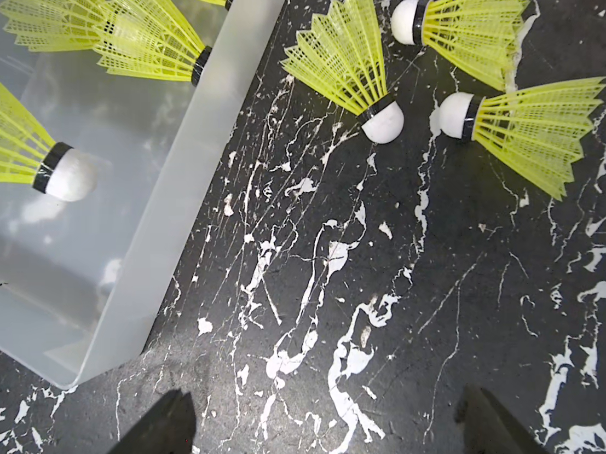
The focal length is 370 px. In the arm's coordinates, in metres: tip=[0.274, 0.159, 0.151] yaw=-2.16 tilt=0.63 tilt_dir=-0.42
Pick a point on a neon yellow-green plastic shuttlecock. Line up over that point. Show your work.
Neon yellow-green plastic shuttlecock: pixel (530, 123)
Going straight down, the gripper lands at: (357, 320)
Gap right in the picture ≈ 0.094 m
Gap up in the picture ≈ 0.102 m
Picture right, in the arm's axes = (cos(yaw), sin(yaw)) = (cos(-2.16), sin(-2.16)) = (-0.556, -0.831)
Picture up, in the arm's axes = (-sin(yaw), cos(yaw)) = (0.831, -0.556)
Move = gap right · picture right + gap up · picture up = 0.094 · (-0.556, -0.831) + 0.102 · (0.831, -0.556) = (0.032, -0.135) m
Goal = tip + move = (0.274, 0.159) + (0.032, -0.135) = (0.306, 0.024) m
Distance to move = √(0.032² + (-0.135)²) = 0.139 m
Lined up before the move (within 0.02 m)? 0.139 ≥ 0.02, so no
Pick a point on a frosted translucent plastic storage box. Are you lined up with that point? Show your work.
Frosted translucent plastic storage box: pixel (48, 274)
Going straight down, the gripper lands at: (357, 320)
Gap right in the picture ≈ -0.220 m
Gap up in the picture ≈ 0.025 m
Picture right, in the arm's axes = (cos(yaw), sin(yaw)) = (cos(-2.16), sin(-2.16)) = (-0.556, -0.831)
Picture up, in the arm's axes = (-sin(yaw), cos(yaw)) = (0.831, -0.556)
Move = gap right · picture right + gap up · picture up = -0.220 · (-0.556, -0.831) + 0.025 · (0.831, -0.556) = (0.143, 0.169) m
Goal = tip + move = (0.274, 0.159) + (0.143, 0.169) = (0.417, 0.328) m
Distance to move = √(0.143² + 0.169²) = 0.221 m
Lined up (within 0.02 m)? 0.221 ≥ 0.02, so no
